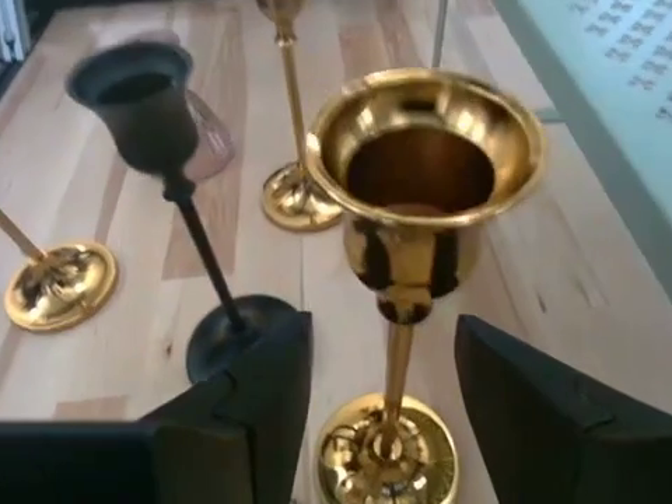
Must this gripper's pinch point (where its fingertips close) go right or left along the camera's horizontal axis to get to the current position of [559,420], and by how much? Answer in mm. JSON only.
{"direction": "right", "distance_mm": 18}

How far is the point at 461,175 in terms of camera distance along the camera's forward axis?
0.239 ft

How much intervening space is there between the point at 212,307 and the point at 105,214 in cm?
12.1

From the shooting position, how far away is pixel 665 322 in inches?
9.79

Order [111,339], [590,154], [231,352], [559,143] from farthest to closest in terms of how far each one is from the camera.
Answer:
1. [559,143]
2. [111,339]
3. [231,352]
4. [590,154]

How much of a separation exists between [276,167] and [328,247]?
8.9 centimetres

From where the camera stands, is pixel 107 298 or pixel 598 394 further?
pixel 107 298

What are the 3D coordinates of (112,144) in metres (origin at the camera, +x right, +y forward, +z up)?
(-0.184, 0.377, 0.088)

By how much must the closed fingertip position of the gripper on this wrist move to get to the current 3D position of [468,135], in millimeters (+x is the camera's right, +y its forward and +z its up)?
(8, -38, 37)

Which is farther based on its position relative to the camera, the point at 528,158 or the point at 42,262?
the point at 42,262

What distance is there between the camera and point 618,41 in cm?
14.7

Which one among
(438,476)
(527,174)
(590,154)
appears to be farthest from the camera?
(438,476)

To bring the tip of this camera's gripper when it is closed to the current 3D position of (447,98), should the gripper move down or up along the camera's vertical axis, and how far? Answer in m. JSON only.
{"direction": "up", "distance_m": 0.043}

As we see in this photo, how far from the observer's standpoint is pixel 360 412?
22.6cm

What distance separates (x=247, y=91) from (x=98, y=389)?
0.28 m

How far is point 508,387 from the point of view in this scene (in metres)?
0.08

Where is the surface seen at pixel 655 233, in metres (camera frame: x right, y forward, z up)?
(0.074, 0.104, 0.004)

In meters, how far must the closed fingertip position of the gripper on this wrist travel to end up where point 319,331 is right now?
0.15

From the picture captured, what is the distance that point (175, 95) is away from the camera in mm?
122

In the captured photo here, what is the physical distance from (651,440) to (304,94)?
1.307ft

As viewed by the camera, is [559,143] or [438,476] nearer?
[438,476]

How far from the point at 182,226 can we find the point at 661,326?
30.1 cm

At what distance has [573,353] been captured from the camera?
0.24m

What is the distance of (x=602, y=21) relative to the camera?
15.5 cm

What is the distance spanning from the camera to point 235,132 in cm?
37.9

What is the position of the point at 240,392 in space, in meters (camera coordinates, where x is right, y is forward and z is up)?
(-0.014, 0.067, -0.021)

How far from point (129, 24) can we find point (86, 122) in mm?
179
